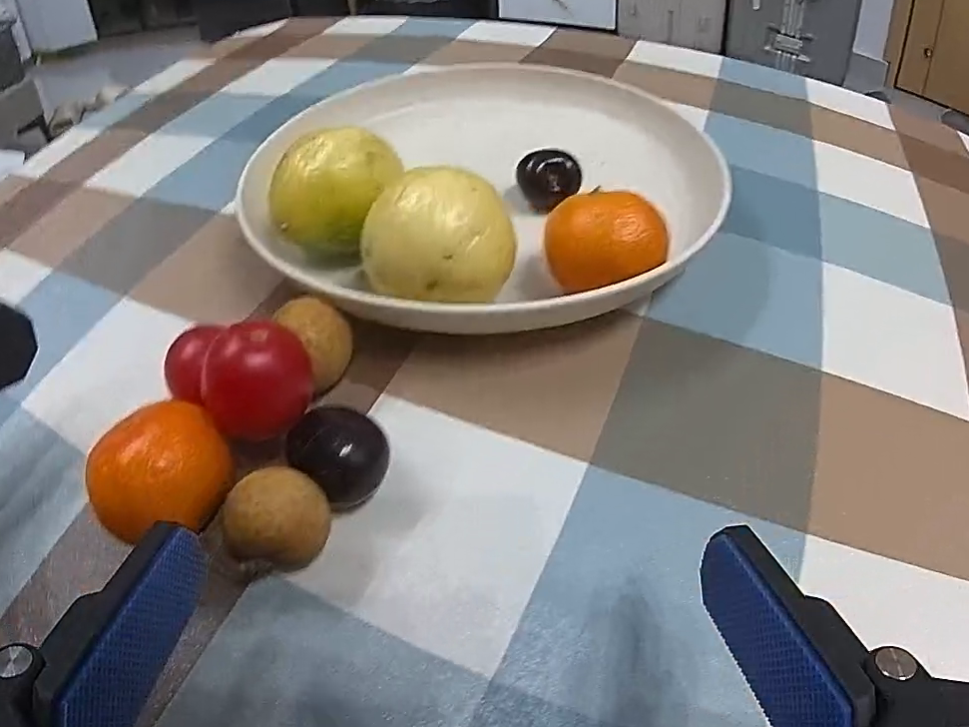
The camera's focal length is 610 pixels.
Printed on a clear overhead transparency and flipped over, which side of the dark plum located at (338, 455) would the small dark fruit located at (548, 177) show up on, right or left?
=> left
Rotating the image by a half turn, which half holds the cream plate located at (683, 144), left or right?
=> left
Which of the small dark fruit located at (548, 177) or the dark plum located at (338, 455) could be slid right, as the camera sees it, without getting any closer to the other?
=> the small dark fruit
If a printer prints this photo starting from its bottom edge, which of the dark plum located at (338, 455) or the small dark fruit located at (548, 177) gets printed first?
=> the dark plum
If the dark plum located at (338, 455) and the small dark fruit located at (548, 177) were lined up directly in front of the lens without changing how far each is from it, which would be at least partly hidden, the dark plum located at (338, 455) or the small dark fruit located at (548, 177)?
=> the small dark fruit
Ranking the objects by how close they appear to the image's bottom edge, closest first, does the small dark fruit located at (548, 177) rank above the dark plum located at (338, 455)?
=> no
